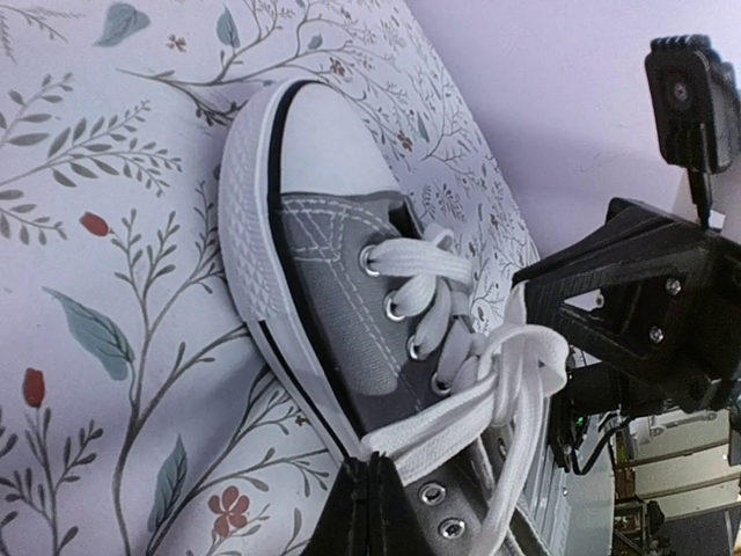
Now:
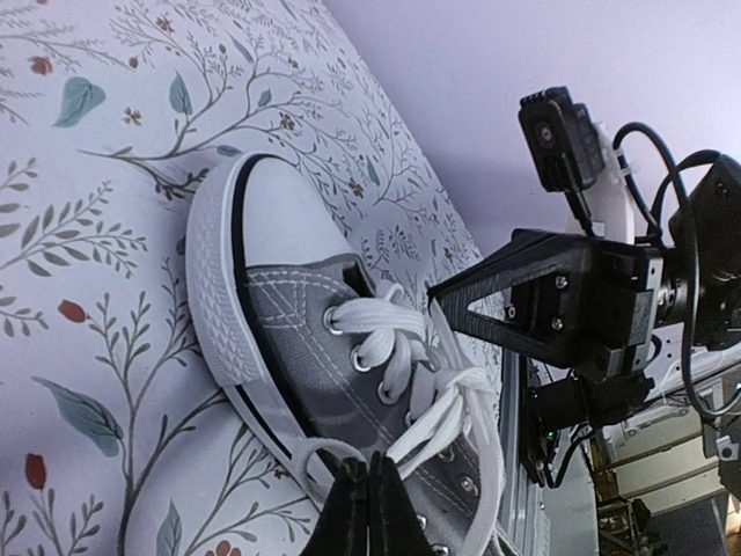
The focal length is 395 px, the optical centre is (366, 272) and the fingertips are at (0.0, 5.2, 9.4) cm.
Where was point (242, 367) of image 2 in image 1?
[267, 301]
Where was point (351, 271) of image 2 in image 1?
[398, 212]
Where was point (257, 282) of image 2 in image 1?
[291, 209]
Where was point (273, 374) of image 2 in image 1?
[300, 311]
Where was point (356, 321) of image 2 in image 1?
[394, 263]
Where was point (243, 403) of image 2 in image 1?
[266, 341]
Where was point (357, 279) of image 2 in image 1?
[403, 220]
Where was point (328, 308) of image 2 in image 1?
[366, 246]
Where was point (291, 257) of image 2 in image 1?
[331, 187]
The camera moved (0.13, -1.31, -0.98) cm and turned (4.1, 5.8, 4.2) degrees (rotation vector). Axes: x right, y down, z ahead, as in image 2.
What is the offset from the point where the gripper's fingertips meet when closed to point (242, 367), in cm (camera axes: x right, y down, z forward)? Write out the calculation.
Same point in image 1: (267, 301)
Lens distortion: too large to triangulate
Depth by eye ≈ 12.0 cm
Right of the camera ≈ -4.0 cm
Down from the camera ≈ 3.1 cm
From the fingertips = (right, down, depth) − fingertips = (-4.0, 3.1, 12.0) − (0.0, 5.2, 9.4) = (-4.0, -2.1, 2.6) cm
Between the fingers? no
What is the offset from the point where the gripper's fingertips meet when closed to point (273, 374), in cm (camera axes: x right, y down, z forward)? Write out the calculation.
Same point in image 1: (300, 311)
Lens distortion: too large to triangulate
Depth by eye ≈ 11.8 cm
Right of the camera ≈ -2.9 cm
Down from the camera ≈ 3.2 cm
From the fingertips = (right, down, depth) − fingertips = (-2.9, 3.2, 11.8) − (0.0, 5.2, 9.4) = (-2.9, -2.0, 2.4) cm
Between the fingers? no
